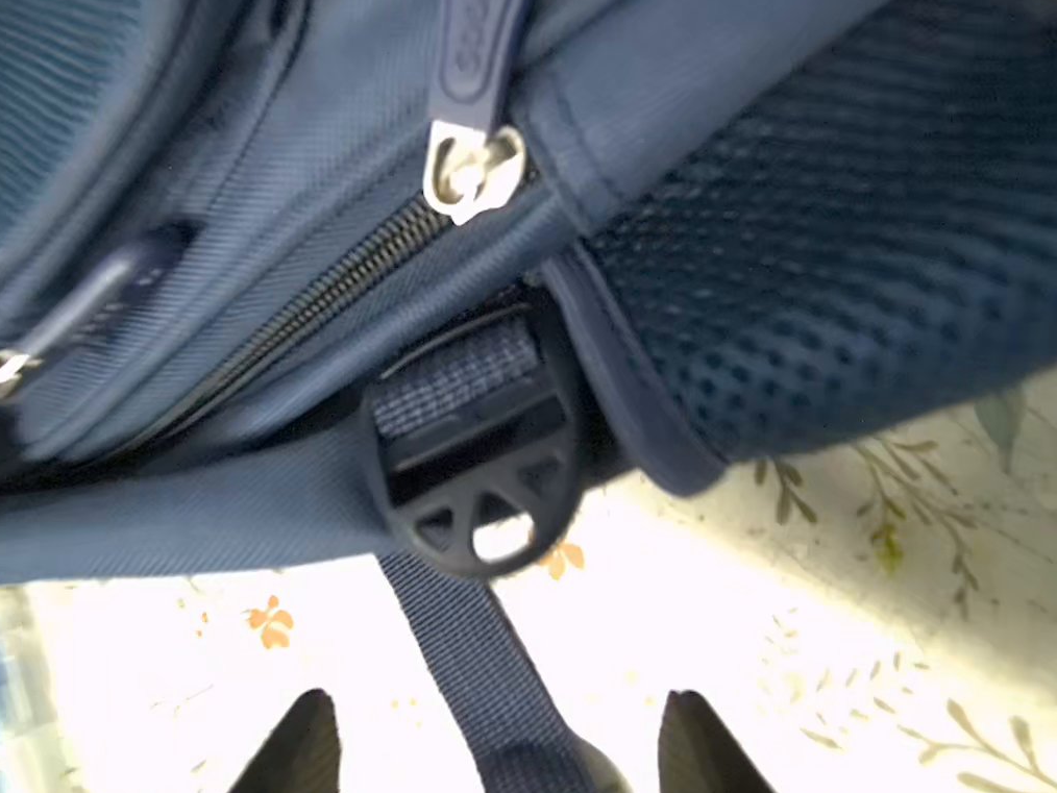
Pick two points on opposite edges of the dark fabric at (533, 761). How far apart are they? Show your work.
Physical size ≈ 2.5 cm
Opposite edges: (483, 784), (578, 741)
Apparent size = sqrt((578 - 483)^2 + (784 - 741)^2) = 104 px
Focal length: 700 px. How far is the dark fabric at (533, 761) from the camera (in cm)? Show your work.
Distance from the camera = focal length * physical size / apparent size = 700 * 2.5 / 104 = 16.8 cm
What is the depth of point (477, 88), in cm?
8.6
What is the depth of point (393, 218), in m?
0.10
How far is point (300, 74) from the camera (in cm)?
10.0
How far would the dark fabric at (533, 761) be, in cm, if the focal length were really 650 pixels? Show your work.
Distance from the camera = focal length * physical size / apparent size = 650 * 2.5 / 104 = 15.6 cm
